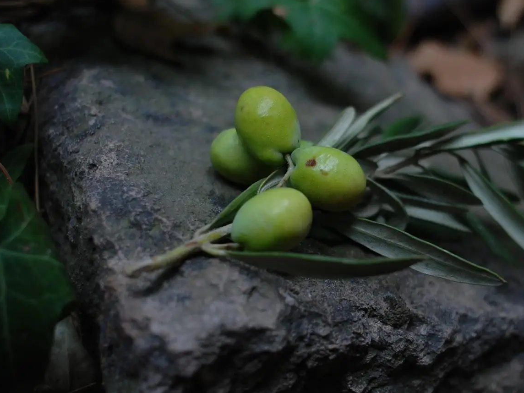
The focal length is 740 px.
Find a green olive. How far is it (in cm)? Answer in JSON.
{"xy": [273, 221], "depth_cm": 17.7}
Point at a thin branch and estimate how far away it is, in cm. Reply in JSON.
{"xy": [35, 140], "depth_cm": 22.8}
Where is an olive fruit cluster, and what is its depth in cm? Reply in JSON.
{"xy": [271, 153], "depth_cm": 19.5}
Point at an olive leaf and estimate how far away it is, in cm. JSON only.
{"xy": [323, 264], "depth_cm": 17.7}
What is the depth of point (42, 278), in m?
0.195
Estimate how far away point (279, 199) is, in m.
0.179
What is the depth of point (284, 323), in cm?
18.4
